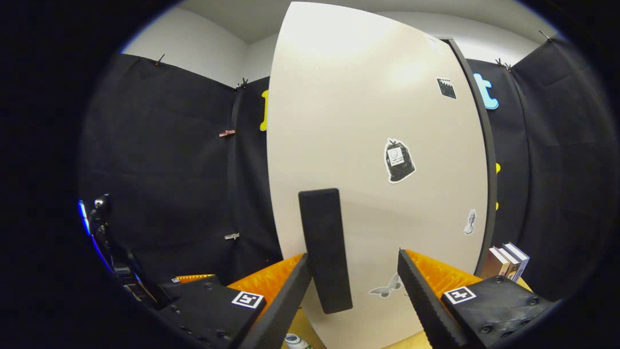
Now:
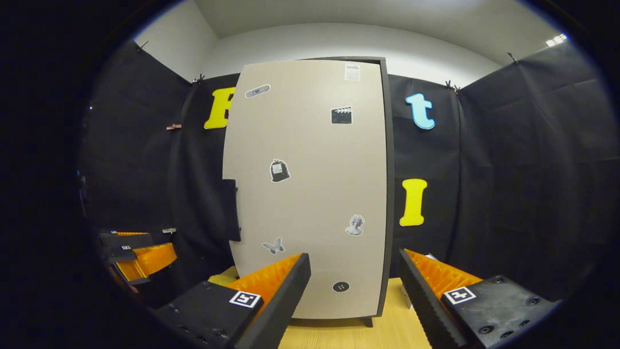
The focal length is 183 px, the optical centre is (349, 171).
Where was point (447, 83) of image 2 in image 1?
[498, 62]
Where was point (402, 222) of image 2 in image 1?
hidden
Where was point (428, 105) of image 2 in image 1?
[488, 85]
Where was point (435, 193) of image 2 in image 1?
[508, 177]
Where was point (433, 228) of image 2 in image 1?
[507, 215]
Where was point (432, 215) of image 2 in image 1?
[506, 201]
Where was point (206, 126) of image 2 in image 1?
[262, 128]
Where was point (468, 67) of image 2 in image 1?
[510, 46]
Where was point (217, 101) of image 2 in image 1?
[267, 101]
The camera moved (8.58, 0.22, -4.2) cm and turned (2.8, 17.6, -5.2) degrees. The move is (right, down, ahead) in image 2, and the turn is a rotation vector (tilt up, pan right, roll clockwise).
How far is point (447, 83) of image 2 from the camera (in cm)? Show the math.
In image 1: (498, 62)
Lens distortion: too large to triangulate
Estimated depth: about 87.4 cm
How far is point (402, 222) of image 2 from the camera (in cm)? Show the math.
In image 1: hidden, so can't triangulate
Estimated depth: about 83.9 cm
